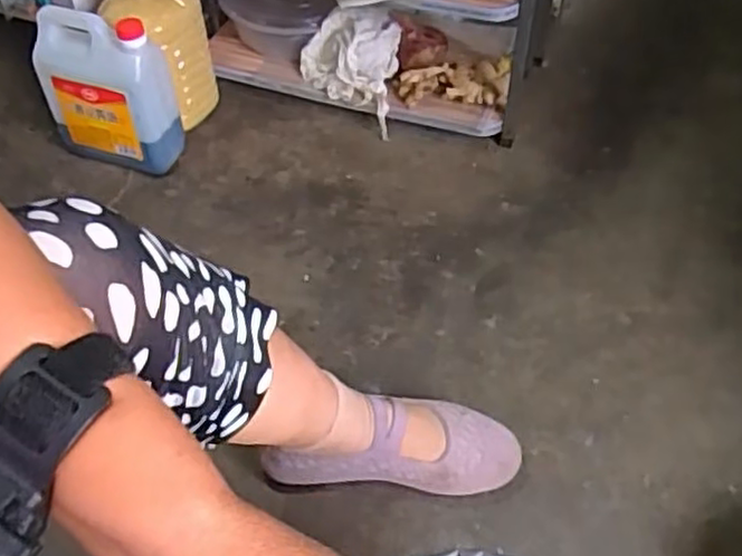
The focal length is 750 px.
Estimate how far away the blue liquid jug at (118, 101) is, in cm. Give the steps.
Opposite edges: (84, 11), (146, 174)
Real size: about 22.8 cm
Size in pixels = sqrt((146 - 84)^2 + (174 - 11)^2) = 174 px
Distance from the camera = focal length * real size / size in pixels = 750 * 22.8 / 174 = 98.3 cm
